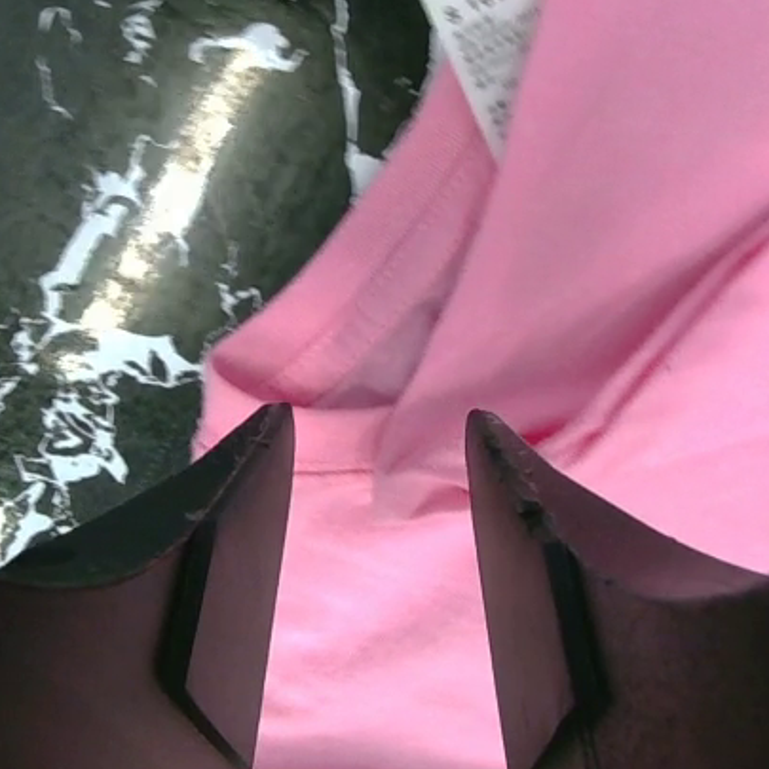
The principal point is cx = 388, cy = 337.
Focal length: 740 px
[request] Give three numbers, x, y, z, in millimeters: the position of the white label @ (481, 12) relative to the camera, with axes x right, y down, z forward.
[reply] (20, -69, 156)
